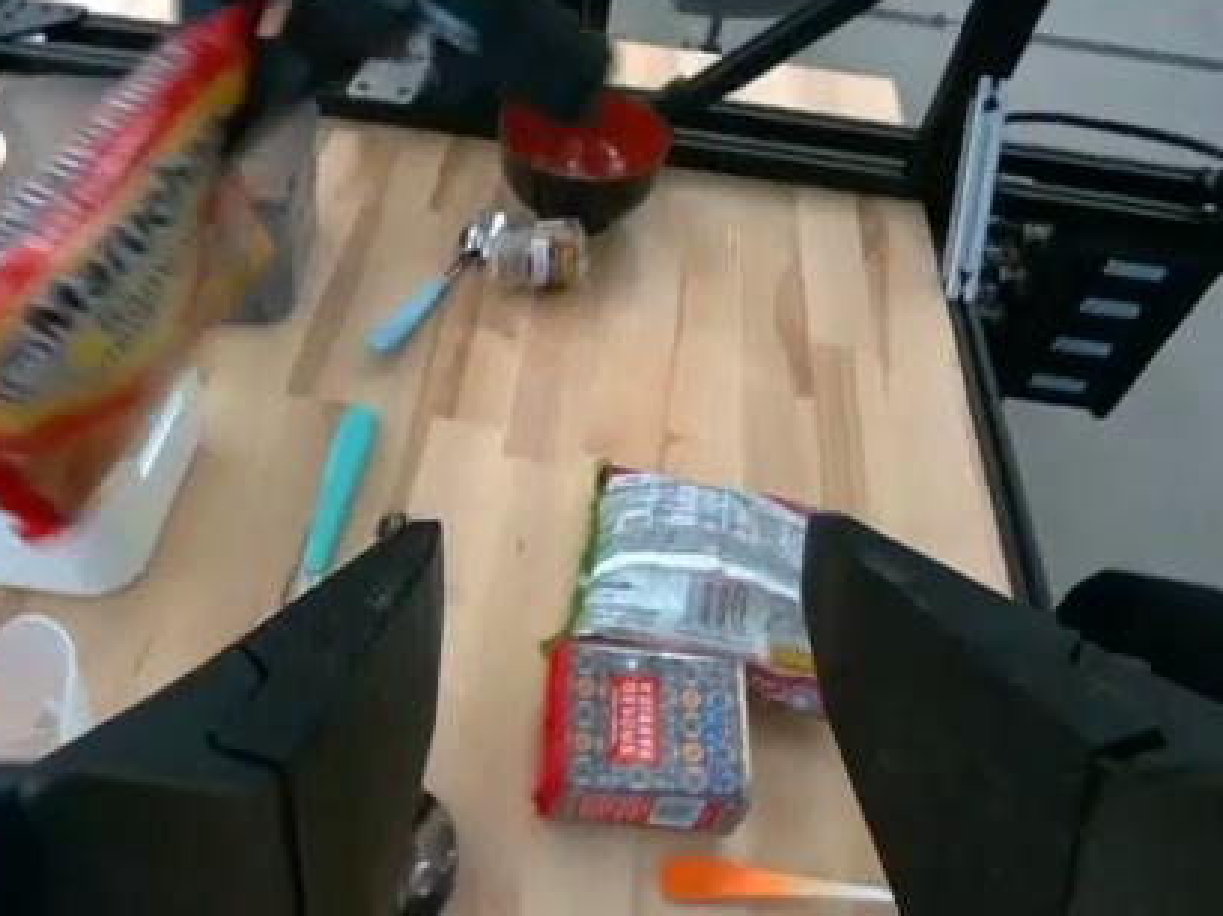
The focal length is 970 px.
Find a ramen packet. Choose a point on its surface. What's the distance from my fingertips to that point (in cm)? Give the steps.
Where the fingertips would meet: pixel (628, 557), depth ≈ 11.0 cm
Ramen packet: pixel (31, 359), depth ≈ 21.7 cm
Forward = object depth − fingertip depth = 21.7 − 11.0 = 10.7 cm
Right of the fingertips ≈ -12.5 cm
Down from the fingertips ≈ -2.6 cm
Total distance = √(forward² + right² + down²) = √(10.7² + (-12.5)² + (-2.6)²) = 16.7 cm
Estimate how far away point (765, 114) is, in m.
0.765
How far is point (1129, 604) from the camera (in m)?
0.720
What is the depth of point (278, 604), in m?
0.466
